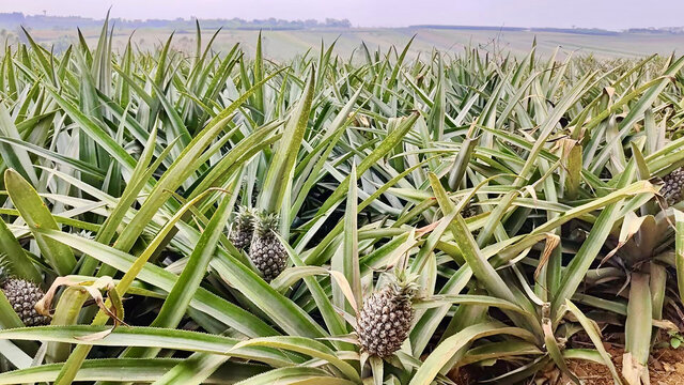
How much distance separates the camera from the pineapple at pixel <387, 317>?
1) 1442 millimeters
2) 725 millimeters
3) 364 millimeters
1
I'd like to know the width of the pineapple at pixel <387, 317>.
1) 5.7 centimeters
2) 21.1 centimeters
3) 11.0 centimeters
3
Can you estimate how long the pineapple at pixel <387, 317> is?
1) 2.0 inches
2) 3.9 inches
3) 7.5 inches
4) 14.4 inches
3
